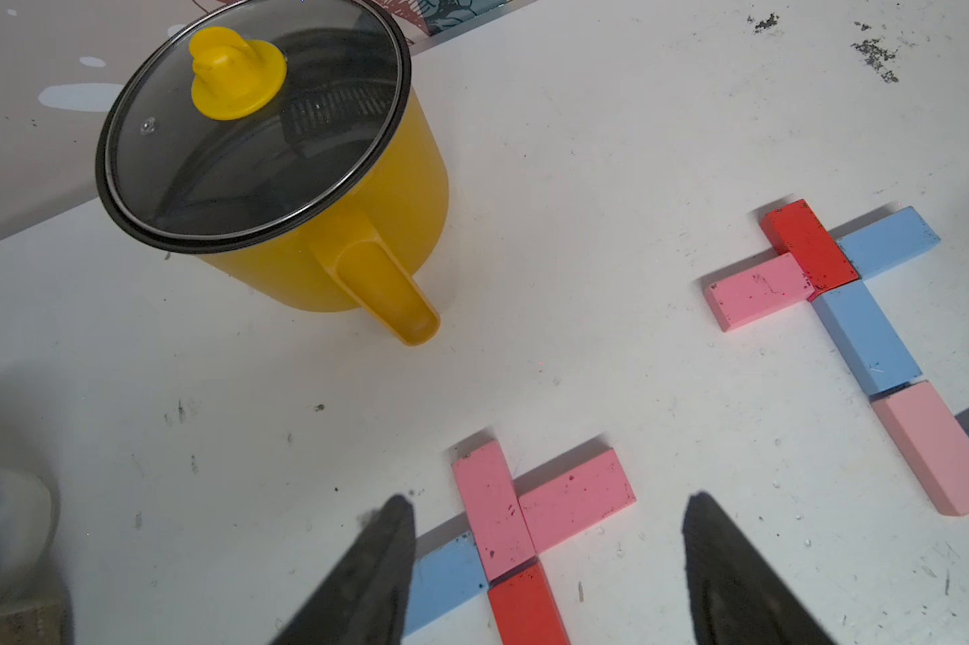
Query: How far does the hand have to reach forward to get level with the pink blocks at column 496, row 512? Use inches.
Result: 4.0 in in the pointing direction.
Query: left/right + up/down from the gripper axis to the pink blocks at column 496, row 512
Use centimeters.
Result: Shift 2.7 cm left and 14.2 cm down.
